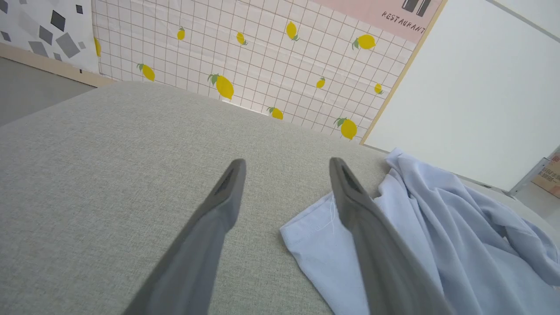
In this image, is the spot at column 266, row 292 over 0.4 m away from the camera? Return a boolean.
false
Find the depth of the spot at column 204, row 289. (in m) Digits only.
0.062
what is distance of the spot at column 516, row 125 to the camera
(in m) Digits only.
1.100
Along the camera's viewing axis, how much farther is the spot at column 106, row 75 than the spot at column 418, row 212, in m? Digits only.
0.707
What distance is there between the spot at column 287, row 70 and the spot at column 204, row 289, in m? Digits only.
0.907
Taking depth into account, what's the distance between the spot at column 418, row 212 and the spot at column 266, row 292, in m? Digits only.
0.213
